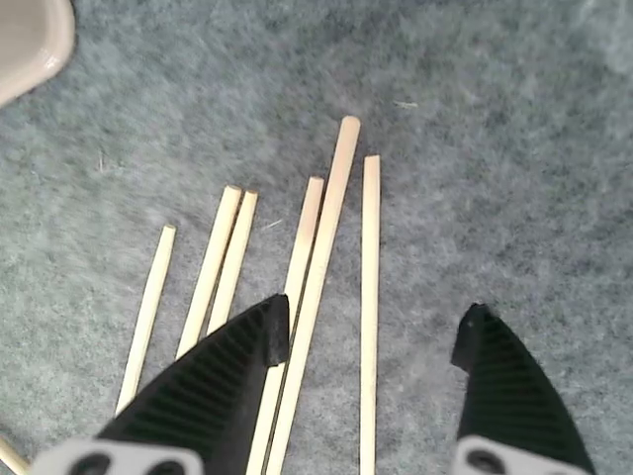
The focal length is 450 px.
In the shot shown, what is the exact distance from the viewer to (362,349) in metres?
0.163

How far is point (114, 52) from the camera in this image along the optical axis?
0.478 feet

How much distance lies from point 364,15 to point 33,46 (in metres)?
0.104

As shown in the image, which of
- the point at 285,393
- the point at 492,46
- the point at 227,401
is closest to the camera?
the point at 227,401

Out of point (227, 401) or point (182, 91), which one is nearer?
point (227, 401)

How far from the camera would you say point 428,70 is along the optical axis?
0.436ft

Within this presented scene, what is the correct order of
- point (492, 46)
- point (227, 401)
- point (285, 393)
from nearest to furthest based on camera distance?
point (227, 401)
point (492, 46)
point (285, 393)

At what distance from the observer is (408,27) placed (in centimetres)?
13.0

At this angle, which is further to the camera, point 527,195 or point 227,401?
point 527,195

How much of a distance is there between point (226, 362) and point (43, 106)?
11.6 centimetres

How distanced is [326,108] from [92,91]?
3.11 inches

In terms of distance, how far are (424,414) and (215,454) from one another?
0.114 m

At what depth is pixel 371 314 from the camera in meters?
0.159

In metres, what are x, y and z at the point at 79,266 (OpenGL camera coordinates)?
(-0.090, -0.013, -0.175)

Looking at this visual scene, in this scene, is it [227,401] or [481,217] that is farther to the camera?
[481,217]

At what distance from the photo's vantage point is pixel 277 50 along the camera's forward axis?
13.8 cm

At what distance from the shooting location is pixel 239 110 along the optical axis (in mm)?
146

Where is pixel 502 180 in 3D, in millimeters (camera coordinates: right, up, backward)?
(59, 16, -139)

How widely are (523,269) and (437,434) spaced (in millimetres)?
72

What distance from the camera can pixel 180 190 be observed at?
0.158 metres

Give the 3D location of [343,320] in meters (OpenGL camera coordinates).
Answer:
(0.012, -0.032, -0.163)

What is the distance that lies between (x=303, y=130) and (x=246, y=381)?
0.267 ft

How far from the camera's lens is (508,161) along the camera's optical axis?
137 mm
